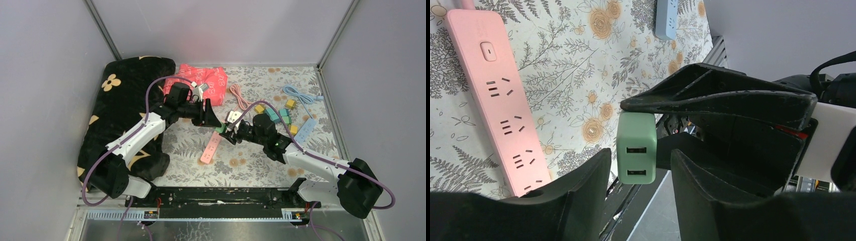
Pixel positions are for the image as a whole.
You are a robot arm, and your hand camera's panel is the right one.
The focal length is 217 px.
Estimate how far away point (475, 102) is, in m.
0.23
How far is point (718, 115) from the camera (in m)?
0.19
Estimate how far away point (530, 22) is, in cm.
26.6
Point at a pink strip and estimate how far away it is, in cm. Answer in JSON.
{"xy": [500, 100], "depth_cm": 22.5}
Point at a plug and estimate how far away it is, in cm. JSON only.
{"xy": [636, 145], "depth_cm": 13.6}
